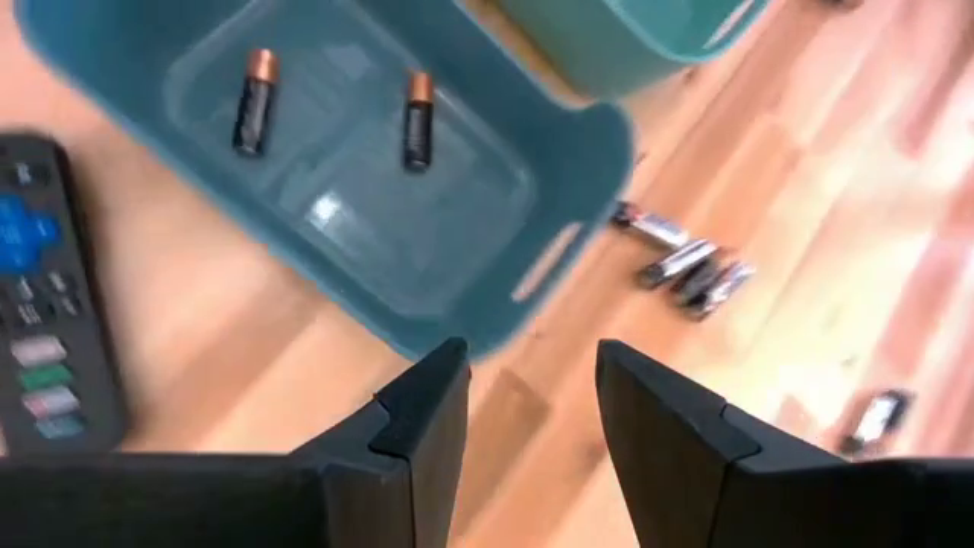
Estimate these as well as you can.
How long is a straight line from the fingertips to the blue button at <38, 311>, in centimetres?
~20.5 cm
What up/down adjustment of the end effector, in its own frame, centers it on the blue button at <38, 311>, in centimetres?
2.1 cm down
